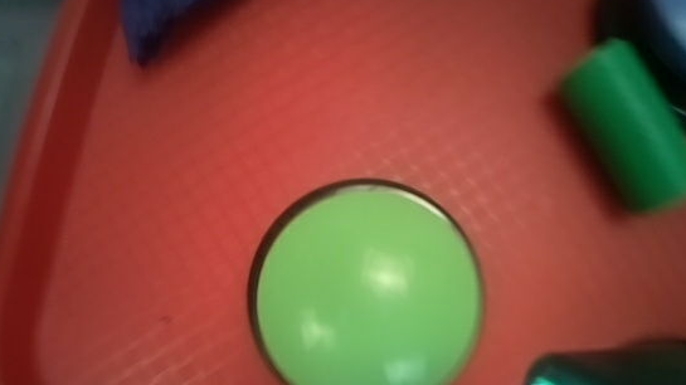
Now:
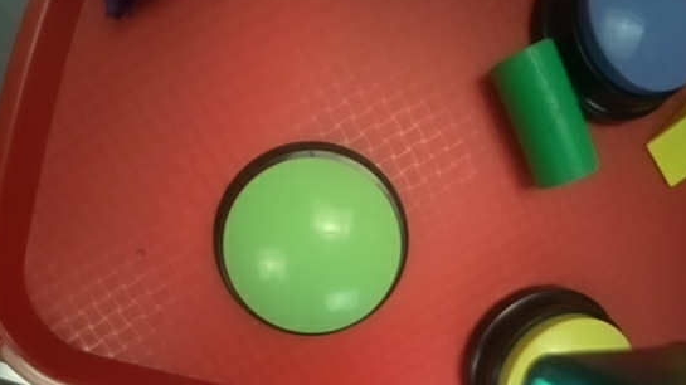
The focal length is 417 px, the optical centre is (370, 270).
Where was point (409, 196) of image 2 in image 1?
[478, 237]
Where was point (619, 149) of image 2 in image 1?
out of view
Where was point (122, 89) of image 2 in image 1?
[148, 141]
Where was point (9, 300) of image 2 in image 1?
[16, 380]
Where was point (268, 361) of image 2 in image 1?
out of view
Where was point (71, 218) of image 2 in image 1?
[88, 284]
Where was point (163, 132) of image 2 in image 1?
[191, 183]
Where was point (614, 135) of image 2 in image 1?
out of view
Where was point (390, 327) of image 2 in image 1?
out of view
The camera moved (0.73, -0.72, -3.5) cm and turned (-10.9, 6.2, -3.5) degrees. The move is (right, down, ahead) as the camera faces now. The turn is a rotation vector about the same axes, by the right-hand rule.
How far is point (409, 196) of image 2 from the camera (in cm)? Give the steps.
In image 1: (478, 237)
Lens distortion: small
With the camera's turn undone = (478, 237) rotated by (10.9, -6.2, 3.5) degrees = (438, 162)
Disparity in y = 162 − 196 = -34 px
Pixels from centre = 162 − 270 = -108 px
Depth = (focal length × move down − pixels from centre × move ahead) / disparity = (417 × (-0.72) − (-108) × (-3.5)) / (-34) = (-300.24 − 378) / (-34) = -678.24 / (-34) = 19.9 cm
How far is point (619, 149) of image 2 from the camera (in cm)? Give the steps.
In image 1: out of view, so can't triangulate
Depth ≈ 21.1 cm
